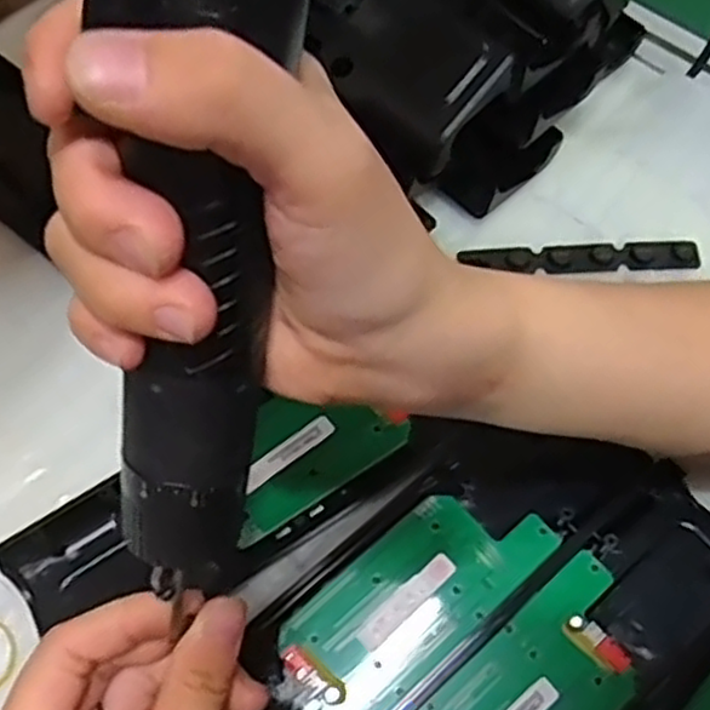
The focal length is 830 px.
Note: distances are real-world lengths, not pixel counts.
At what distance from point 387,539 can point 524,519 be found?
60 mm

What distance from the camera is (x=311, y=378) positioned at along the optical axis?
0.224 meters

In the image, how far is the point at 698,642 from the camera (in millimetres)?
329

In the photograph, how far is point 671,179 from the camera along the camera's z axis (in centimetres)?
44.4

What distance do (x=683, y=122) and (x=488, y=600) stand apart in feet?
0.962

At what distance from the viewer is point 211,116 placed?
16.2 centimetres

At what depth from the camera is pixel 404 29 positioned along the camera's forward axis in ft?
1.356

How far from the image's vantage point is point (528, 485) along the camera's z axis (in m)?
0.360

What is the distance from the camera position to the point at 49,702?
0.255 m

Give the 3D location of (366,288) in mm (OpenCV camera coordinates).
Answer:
(4, -15, 193)

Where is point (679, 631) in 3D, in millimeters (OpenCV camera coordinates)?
(137, 117, 331)

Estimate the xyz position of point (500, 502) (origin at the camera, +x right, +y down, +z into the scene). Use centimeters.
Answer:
(6.6, 6.5, 36.0)

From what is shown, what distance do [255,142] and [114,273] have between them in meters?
0.048

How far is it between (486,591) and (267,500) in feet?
0.333

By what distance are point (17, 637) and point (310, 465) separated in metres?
0.135

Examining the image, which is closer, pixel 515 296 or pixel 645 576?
pixel 515 296

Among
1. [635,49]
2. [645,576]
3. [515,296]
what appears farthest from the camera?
[635,49]

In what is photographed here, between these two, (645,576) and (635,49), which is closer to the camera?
(645,576)

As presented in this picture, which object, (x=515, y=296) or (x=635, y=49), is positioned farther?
(x=635, y=49)

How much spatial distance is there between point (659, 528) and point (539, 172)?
0.207m

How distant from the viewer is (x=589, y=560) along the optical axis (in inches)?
13.42

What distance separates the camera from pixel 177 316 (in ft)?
0.624

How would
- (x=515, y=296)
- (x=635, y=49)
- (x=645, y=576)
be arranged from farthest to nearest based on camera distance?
(x=635, y=49) > (x=645, y=576) > (x=515, y=296)
